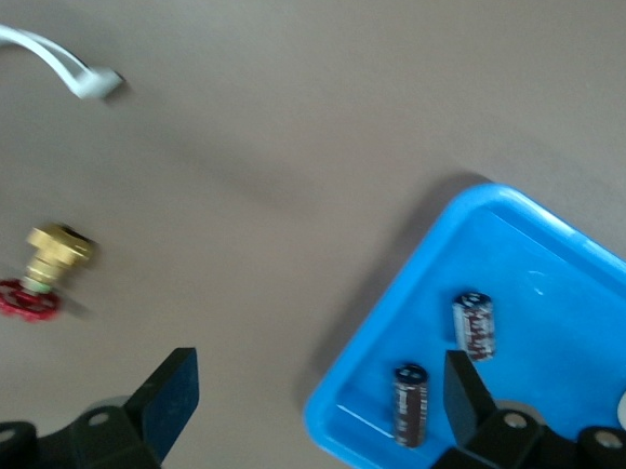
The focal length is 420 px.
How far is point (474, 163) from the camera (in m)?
0.321
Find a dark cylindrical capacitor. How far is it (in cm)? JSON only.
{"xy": [410, 376], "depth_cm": 34.1}
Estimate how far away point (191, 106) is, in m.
0.325
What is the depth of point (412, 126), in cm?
31.8
